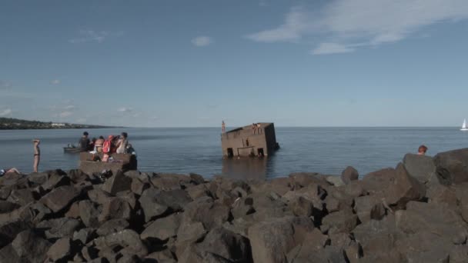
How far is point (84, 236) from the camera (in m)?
6.336
